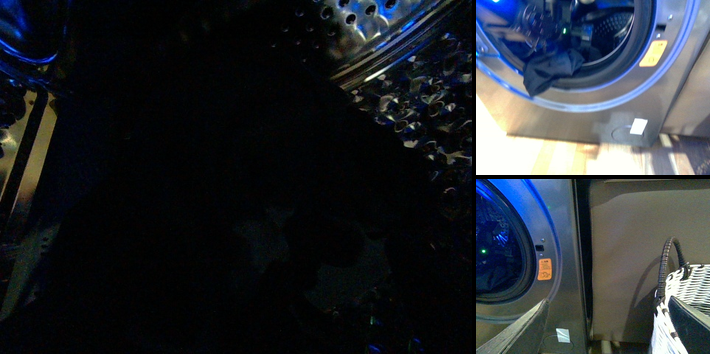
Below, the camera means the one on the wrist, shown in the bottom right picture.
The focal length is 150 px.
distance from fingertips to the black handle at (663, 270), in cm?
14.7 centimetres, roughly.
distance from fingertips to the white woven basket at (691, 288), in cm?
33.6 centimetres, roughly.
